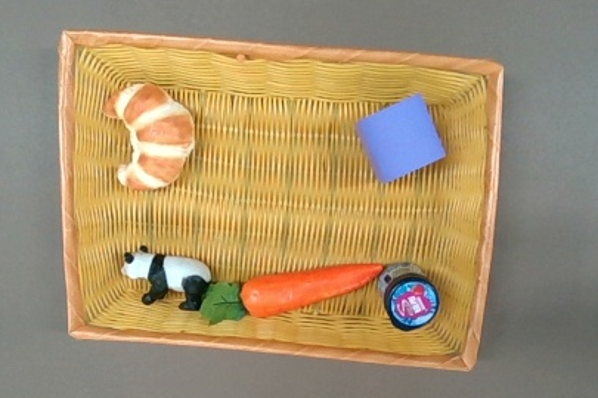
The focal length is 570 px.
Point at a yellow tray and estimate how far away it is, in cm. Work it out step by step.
Position in the image: (80, 198)
Opposite edges: (62, 182), (495, 216)
Size in pixels = √((495 − 62)² + (216 − 182)²) = 434 px
Real size ≈ 40.3 cm
Depth = focal length × real size / size in pixels = 570 × 40.3 / 434 = 52.9 cm
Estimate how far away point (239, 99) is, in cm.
56.9
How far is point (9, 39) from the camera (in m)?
0.569
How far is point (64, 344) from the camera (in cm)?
62.2
